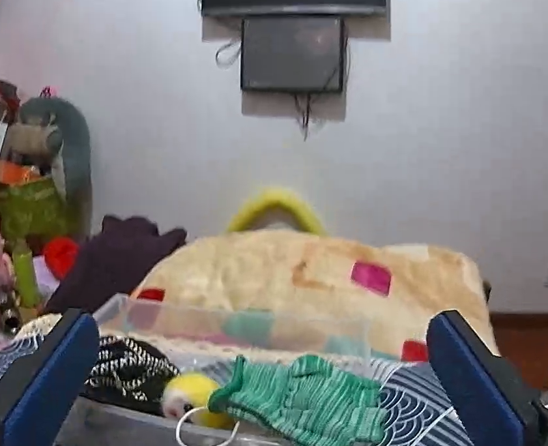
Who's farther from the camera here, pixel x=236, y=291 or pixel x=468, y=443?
Pixel x=236, y=291.
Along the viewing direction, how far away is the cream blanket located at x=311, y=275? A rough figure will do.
Approximately 3 ft.
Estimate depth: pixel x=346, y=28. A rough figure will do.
Approximately 5 ft.
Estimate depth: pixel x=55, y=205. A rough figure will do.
Approximately 5 ft.
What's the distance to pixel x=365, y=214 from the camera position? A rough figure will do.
Approximately 5 ft.
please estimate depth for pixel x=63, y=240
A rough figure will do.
Approximately 4 ft.
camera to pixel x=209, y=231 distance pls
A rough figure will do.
Approximately 6 ft.
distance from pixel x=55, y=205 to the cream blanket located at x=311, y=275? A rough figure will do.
Approximately 4 ft.
